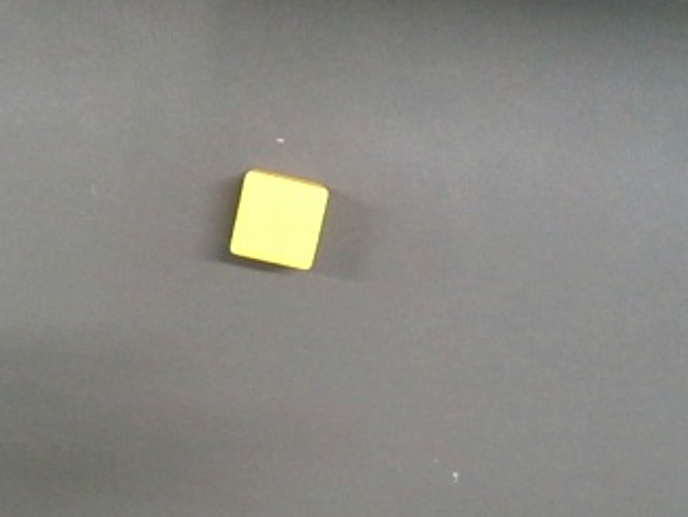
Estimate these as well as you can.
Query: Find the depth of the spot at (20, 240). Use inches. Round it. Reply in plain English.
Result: The z-distance from the camera to the spot at (20, 240) is 21 inches.
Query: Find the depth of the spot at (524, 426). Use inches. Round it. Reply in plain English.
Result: The z-distance from the camera to the spot at (524, 426) is 23 inches.
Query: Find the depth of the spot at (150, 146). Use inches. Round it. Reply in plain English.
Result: The z-distance from the camera to the spot at (150, 146) is 21 inches.
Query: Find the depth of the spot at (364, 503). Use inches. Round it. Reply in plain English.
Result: The z-distance from the camera to the spot at (364, 503) is 22 inches.
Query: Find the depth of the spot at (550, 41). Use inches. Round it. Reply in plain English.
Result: The z-distance from the camera to the spot at (550, 41) is 21 inches.
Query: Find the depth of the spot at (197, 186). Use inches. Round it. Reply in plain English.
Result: The z-distance from the camera to the spot at (197, 186) is 21 inches.
